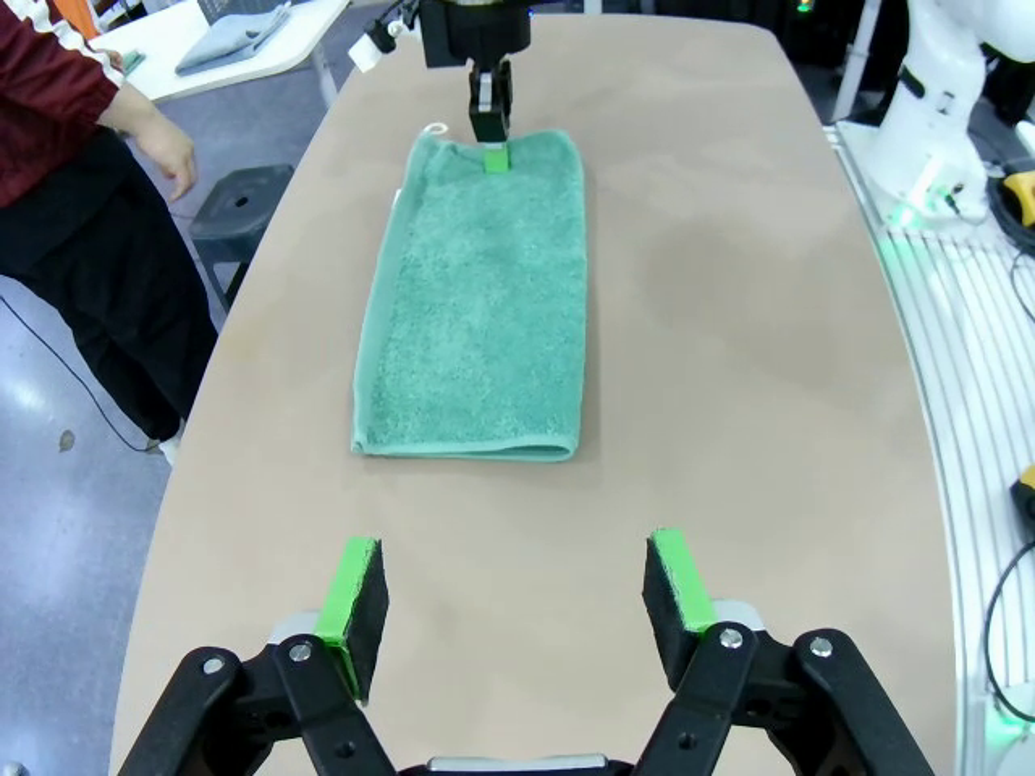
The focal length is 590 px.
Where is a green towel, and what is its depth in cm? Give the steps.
Position in the image: (473, 340)
Edge pixels: (372, 290), (585, 298)
Size in the image = √((585 − 372)² + (298 − 290)²) = 213 px
Physical size ≈ 17.2 cm
Depth = focal length × physical size ÷ size in the image = 590 × 17.2 ÷ 213 = 47.6 cm
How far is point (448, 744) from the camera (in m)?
0.312
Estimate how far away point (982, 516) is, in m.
0.467
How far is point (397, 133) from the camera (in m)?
0.607
